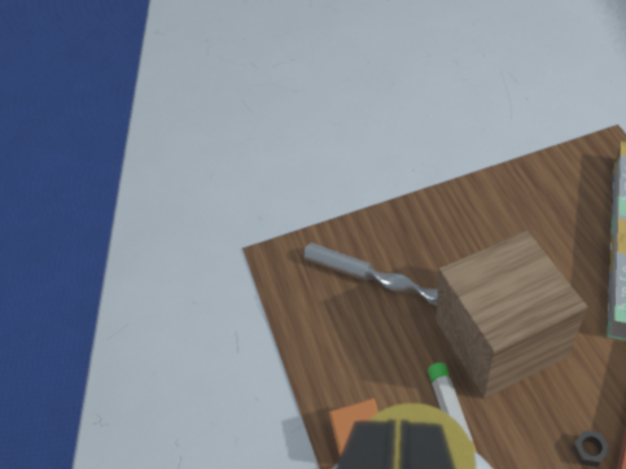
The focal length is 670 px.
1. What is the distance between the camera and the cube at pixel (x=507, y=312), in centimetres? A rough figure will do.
34 cm
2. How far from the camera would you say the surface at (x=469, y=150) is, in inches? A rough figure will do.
19 in
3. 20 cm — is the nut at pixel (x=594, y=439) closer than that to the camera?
No
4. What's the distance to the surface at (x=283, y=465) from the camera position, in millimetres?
369 mm
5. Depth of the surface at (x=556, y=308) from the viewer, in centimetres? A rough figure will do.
34 cm
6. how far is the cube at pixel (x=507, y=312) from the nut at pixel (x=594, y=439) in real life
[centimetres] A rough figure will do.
9 cm
